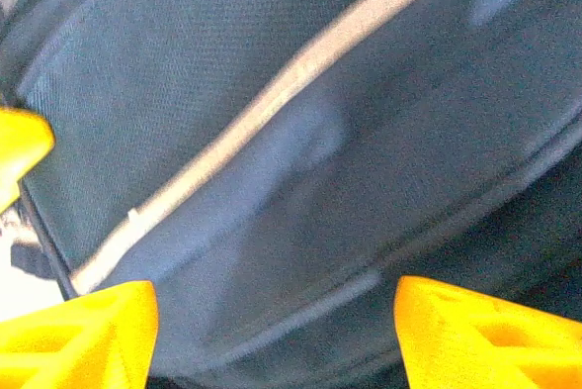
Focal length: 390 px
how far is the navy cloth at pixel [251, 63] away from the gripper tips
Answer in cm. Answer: 7.8 cm.
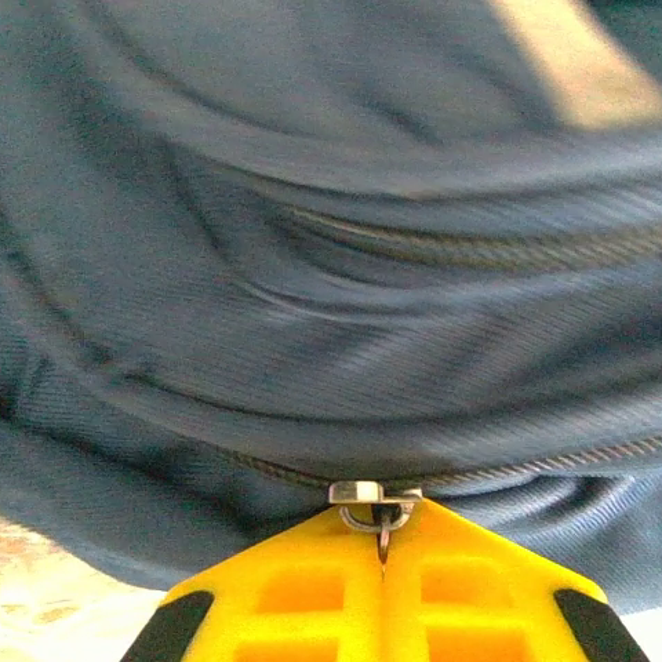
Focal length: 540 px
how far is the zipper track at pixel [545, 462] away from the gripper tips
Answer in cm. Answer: 3.1 cm.
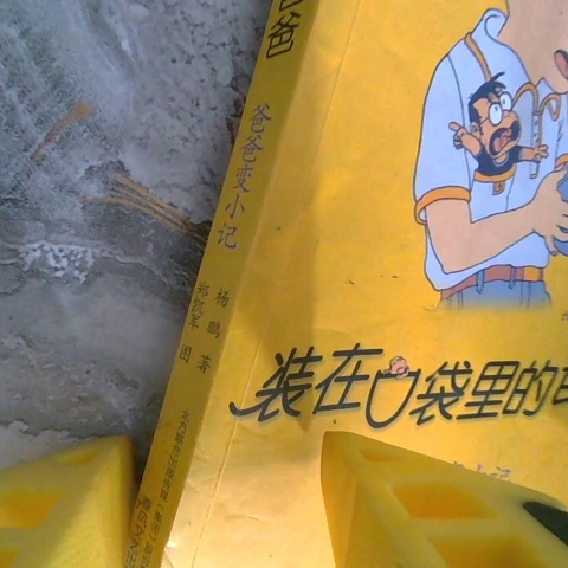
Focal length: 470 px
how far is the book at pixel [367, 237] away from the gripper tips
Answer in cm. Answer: 5.2 cm.
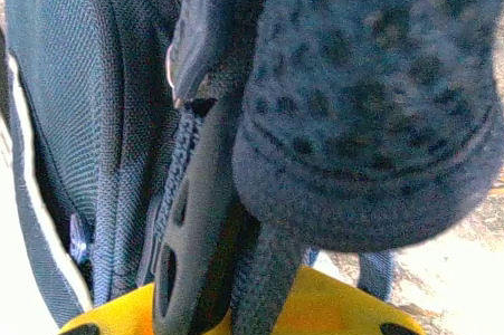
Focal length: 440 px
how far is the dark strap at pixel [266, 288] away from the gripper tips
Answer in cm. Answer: 4.1 cm.
